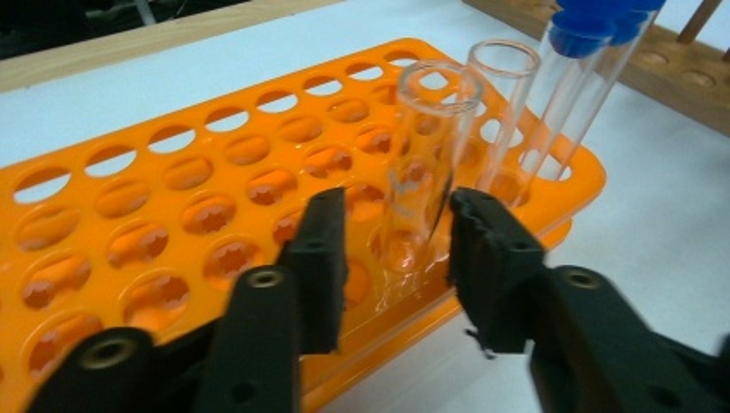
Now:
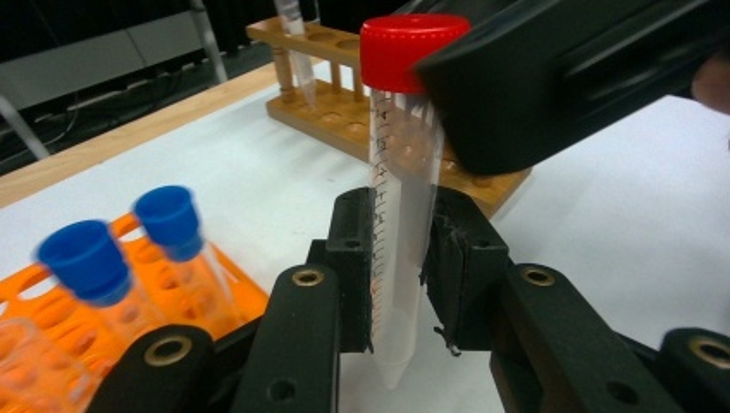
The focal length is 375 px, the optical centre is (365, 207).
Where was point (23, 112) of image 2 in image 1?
out of view
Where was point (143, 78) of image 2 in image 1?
out of view
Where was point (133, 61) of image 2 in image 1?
out of view
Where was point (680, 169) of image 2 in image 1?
out of view
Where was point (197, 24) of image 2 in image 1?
out of view
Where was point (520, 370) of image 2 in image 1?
on the gripper
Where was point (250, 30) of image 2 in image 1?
out of view
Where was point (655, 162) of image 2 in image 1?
out of view
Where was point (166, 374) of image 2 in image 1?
on the gripper
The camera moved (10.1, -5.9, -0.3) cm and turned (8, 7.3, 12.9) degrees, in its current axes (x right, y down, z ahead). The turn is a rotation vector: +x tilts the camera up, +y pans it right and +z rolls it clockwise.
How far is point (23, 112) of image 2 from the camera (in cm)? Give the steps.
In image 1: out of view, so can't triangulate
Estimated depth ≈ 160.8 cm
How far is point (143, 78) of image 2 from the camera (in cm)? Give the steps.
In image 1: out of view, so can't triangulate
Estimated depth ≈ 188.2 cm
